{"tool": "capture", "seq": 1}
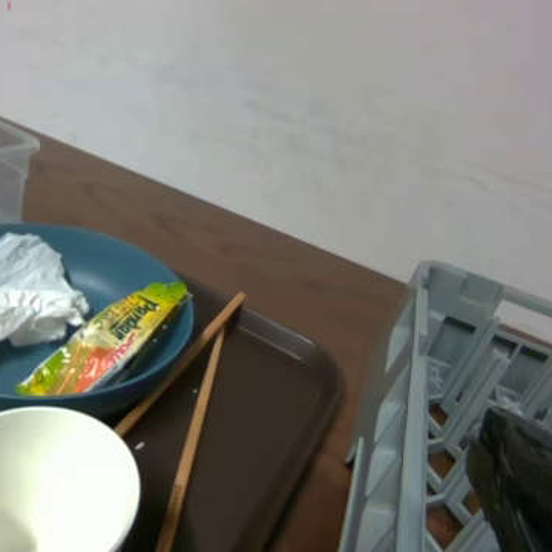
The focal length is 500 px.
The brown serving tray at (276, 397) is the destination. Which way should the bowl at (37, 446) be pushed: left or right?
right
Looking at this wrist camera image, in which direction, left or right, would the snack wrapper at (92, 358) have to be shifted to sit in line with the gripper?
right
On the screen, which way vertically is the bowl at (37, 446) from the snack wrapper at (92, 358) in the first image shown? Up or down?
down
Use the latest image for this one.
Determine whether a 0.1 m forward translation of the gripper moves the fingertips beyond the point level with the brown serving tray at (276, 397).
No
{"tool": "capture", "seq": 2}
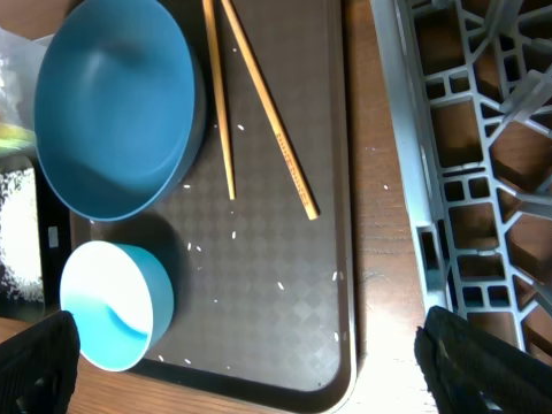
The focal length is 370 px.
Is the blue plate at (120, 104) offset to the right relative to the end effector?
No
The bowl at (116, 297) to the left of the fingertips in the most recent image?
Yes
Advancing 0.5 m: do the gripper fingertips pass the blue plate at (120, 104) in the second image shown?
Yes
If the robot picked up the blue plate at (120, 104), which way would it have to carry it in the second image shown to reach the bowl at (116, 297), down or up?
down
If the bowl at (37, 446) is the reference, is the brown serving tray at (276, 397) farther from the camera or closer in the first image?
farther
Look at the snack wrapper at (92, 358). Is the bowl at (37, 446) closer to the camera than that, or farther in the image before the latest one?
closer
